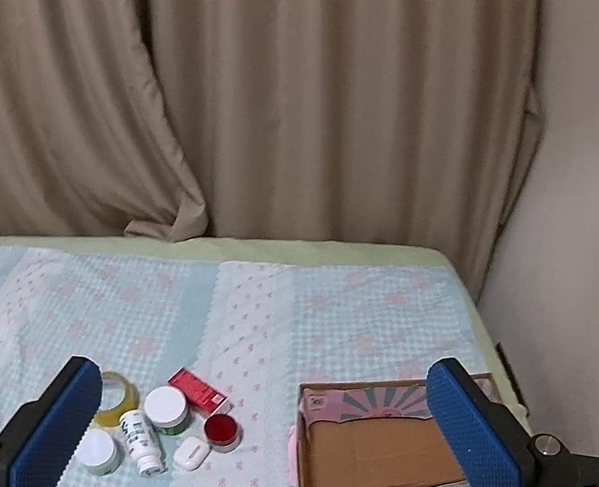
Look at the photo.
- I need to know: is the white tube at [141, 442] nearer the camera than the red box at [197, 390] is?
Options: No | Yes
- Yes
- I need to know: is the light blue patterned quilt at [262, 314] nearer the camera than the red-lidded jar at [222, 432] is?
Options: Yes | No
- No
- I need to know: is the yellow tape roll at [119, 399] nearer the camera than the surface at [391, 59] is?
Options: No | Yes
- Yes
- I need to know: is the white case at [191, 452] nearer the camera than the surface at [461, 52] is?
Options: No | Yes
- Yes
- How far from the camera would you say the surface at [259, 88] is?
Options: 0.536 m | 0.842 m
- 0.842 m
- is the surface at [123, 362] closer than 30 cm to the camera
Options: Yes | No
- No
